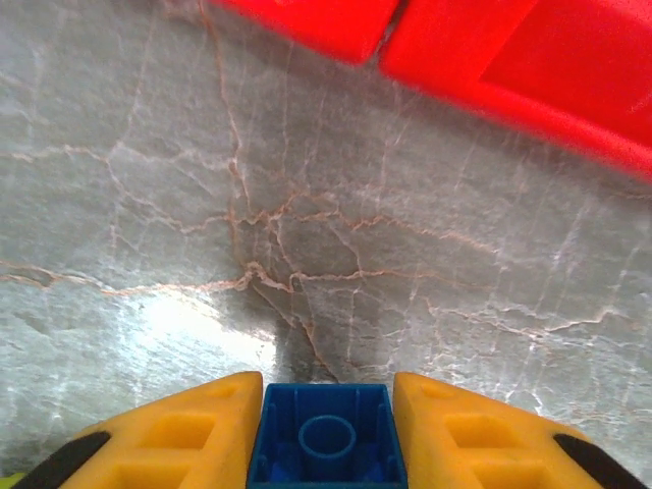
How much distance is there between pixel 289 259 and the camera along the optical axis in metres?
0.109

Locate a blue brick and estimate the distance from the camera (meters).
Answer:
[328, 440], 0.098 meters

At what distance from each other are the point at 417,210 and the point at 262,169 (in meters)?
0.042

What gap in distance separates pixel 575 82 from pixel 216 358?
0.108 m

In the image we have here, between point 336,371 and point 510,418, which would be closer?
point 510,418

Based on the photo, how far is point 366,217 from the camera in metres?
0.107

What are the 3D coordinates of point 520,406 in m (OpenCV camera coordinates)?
(0.061, 0.053, 0.127)

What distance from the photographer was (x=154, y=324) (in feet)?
0.369

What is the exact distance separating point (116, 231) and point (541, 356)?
0.129 m

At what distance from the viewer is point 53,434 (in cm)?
12.0

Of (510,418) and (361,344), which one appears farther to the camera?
(361,344)

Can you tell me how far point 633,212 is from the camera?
0.365 feet

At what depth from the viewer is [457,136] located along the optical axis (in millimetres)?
103

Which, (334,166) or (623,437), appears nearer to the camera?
(334,166)

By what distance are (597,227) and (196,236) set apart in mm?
112

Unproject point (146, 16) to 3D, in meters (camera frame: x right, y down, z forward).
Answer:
(-0.043, -0.052, 0.091)

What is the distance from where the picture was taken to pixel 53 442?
4.76 inches

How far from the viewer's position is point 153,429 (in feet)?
0.225
